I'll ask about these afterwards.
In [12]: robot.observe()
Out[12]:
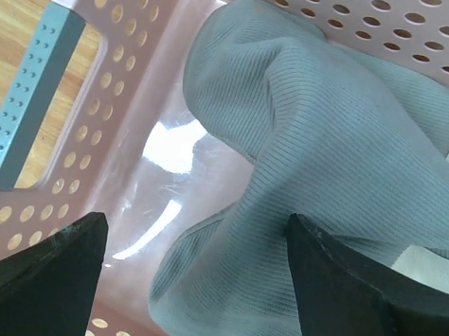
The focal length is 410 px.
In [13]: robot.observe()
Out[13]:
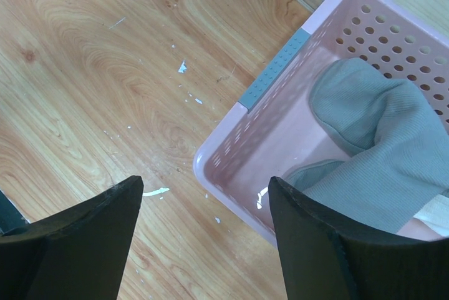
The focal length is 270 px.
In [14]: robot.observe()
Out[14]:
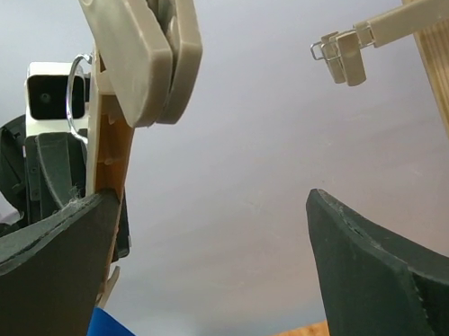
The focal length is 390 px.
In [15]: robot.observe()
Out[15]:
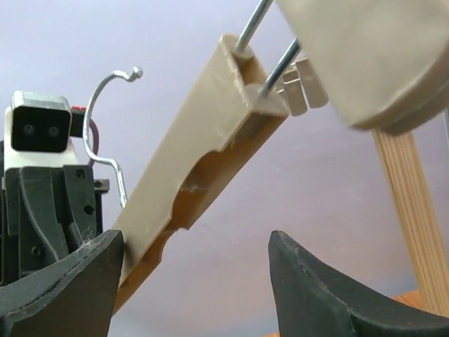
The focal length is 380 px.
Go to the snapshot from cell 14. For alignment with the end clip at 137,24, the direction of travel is left.
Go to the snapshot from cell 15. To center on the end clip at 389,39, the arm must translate right.
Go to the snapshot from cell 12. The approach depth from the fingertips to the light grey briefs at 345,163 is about 12 millimeters.
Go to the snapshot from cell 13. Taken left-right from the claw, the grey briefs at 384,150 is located 126 millimeters right.
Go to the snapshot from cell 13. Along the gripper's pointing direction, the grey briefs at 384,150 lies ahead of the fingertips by 41 millimeters.
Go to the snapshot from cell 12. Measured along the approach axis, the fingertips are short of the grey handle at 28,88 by 47 millimeters.
